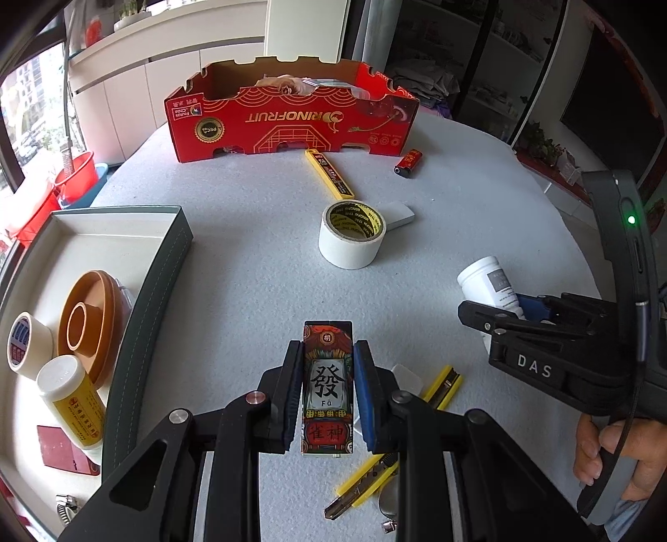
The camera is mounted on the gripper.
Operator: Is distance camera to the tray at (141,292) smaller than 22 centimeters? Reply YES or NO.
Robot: YES
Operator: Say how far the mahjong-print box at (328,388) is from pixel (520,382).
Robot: 17 centimeters
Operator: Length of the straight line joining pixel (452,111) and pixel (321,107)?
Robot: 124 centimeters
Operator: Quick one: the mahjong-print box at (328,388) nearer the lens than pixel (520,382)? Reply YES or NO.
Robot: YES
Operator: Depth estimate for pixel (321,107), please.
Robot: 23 centimeters
